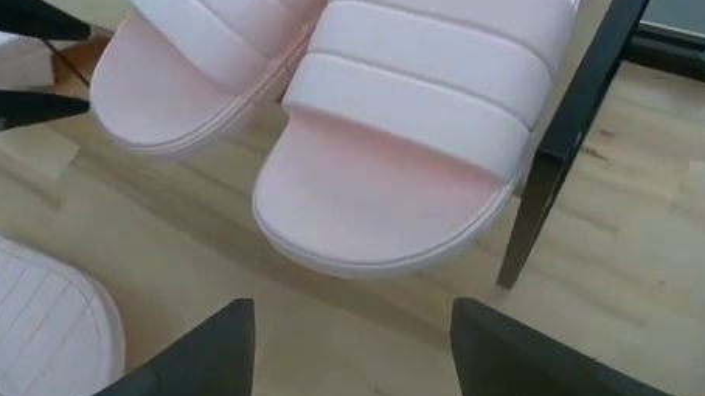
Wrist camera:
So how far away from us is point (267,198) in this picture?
Its depth is about 20.2 centimeters.

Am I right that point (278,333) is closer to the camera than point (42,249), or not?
yes

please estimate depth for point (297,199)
It's 20.0 centimeters away.

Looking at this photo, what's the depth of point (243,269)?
Looks like 39.0 centimeters.

